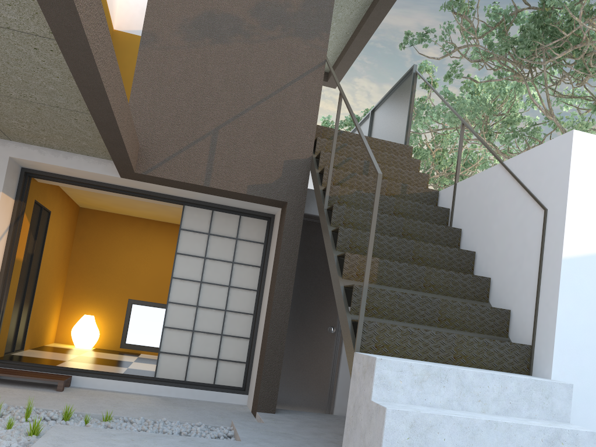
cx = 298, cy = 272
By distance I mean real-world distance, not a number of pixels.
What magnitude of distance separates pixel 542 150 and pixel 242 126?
105 inches

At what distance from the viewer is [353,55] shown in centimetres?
785

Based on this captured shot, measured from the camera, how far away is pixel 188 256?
17.8 feet

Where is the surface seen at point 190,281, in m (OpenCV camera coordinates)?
(-1.13, 0.10, 5.42)

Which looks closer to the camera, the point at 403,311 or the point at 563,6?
the point at 403,311

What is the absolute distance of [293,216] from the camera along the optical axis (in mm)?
4912

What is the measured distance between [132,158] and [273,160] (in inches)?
50.7

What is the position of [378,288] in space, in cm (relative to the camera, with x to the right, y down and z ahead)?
(50, 10, 323)

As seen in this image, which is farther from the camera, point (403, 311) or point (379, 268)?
point (379, 268)

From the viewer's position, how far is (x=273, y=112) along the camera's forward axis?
4.94m

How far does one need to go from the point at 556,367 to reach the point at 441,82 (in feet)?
55.1

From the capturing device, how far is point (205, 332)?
5403 mm

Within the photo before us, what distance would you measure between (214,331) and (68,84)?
9.52 feet

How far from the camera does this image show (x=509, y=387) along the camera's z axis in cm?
273

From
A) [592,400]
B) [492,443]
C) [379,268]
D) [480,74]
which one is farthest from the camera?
[480,74]

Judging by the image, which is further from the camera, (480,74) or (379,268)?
(480,74)

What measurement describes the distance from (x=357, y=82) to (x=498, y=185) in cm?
1537

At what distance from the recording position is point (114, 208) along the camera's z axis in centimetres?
750

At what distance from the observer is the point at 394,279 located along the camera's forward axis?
3.54m

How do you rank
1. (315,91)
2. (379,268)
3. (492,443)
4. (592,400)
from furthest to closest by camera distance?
(315,91)
(379,268)
(592,400)
(492,443)

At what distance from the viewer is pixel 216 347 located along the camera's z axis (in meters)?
5.43

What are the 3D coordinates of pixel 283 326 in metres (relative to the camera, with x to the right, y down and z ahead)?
(-0.13, 0.51, 4.82)

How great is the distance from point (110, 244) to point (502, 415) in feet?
21.6
